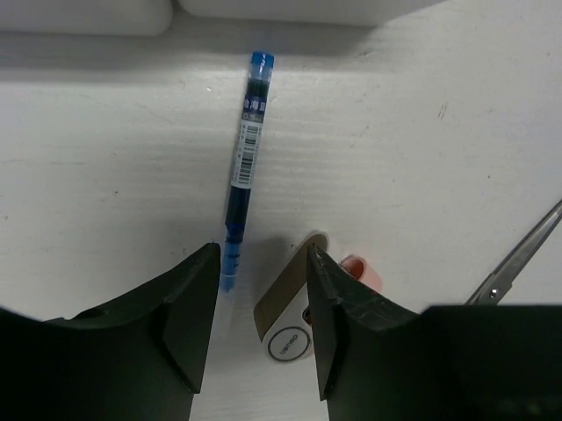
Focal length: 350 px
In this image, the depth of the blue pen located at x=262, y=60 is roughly fourteen centimetres.
